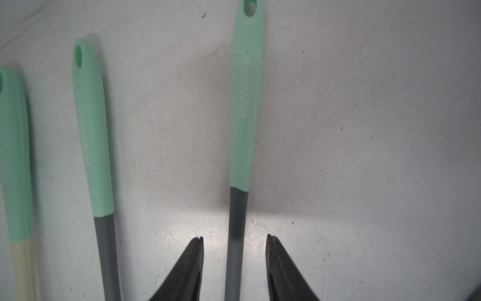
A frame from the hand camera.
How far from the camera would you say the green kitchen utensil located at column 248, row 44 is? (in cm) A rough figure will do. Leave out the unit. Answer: 10
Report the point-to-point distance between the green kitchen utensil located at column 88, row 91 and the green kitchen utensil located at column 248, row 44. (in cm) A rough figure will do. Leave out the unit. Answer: 10
